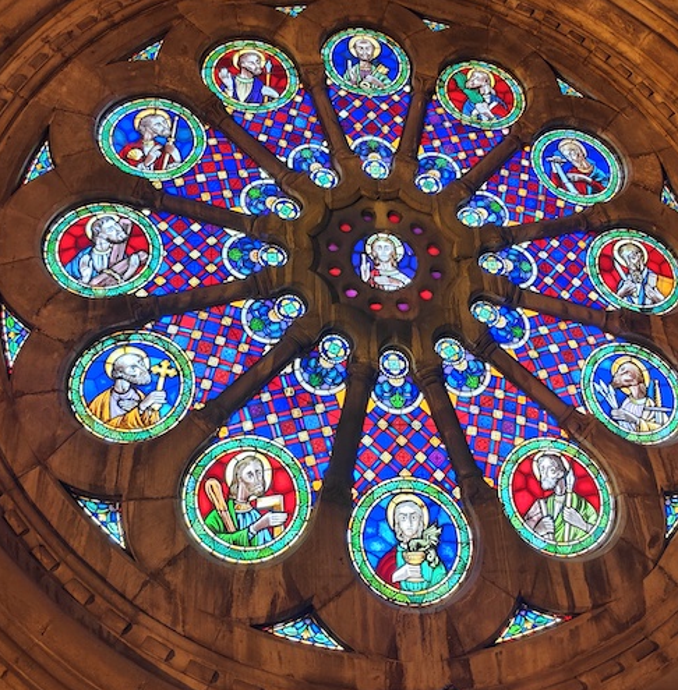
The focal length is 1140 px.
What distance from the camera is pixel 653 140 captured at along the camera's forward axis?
1153 cm

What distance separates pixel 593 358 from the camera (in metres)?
10.0

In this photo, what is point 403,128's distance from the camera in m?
11.2

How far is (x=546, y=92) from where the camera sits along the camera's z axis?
1166cm

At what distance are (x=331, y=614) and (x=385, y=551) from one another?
0.73m

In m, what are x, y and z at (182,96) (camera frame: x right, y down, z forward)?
(-1.47, -2.32, 10.72)

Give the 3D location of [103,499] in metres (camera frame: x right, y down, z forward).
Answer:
(-1.74, 1.15, 8.43)

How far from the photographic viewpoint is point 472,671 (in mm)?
8076

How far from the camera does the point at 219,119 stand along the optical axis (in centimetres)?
1074

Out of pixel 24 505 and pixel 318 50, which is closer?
pixel 24 505

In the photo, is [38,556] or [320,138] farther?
[320,138]

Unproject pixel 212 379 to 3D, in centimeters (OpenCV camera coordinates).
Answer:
(-103, 28, 925)

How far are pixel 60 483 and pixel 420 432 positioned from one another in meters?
2.92

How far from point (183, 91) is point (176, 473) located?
4.01 meters

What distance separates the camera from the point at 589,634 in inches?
329

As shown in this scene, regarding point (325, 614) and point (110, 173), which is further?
point (110, 173)

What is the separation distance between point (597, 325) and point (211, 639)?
4507 mm

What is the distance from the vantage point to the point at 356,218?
414 inches

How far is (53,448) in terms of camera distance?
842 cm

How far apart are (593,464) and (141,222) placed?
4378 mm

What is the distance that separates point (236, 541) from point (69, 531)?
1214mm
